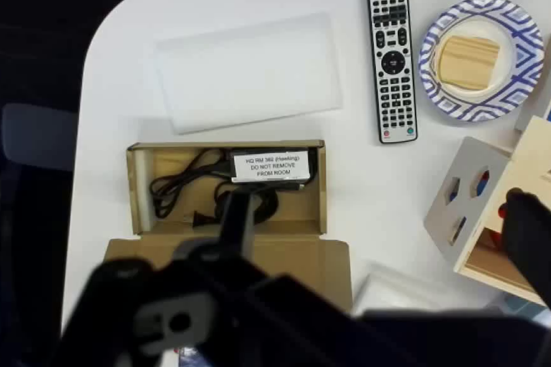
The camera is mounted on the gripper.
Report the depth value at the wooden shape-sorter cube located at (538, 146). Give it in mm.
497 millimetres

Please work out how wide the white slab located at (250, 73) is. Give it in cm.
13 centimetres

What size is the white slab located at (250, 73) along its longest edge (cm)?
25 centimetres

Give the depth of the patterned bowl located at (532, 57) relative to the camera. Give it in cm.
57 centimetres

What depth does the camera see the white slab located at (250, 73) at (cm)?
62 centimetres

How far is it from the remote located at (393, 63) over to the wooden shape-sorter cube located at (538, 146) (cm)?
19 centimetres

